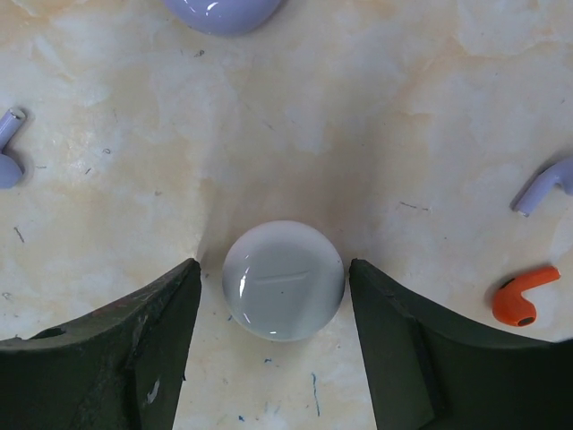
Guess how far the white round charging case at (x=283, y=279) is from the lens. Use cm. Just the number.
13.5
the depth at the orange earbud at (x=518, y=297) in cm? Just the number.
14.6
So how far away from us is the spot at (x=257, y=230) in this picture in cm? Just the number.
13.7
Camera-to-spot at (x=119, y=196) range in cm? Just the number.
14.7
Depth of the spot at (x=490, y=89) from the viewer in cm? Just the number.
13.5
